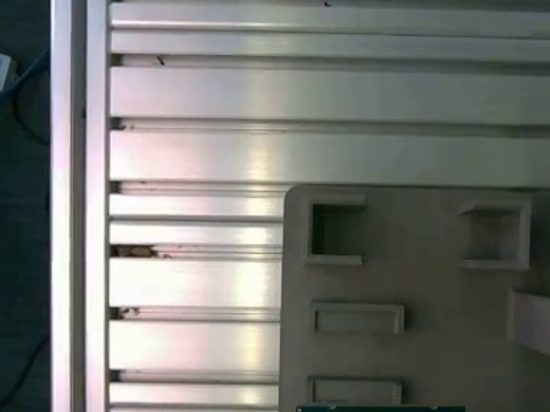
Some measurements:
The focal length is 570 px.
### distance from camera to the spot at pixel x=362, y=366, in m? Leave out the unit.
0.339

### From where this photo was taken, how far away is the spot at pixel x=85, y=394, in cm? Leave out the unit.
36.5

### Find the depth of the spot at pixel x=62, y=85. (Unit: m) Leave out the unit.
0.380

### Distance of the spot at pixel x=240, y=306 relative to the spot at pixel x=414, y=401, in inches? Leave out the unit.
4.9

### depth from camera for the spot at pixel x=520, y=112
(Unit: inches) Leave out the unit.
13.7

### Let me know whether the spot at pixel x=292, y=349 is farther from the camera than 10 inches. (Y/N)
Y

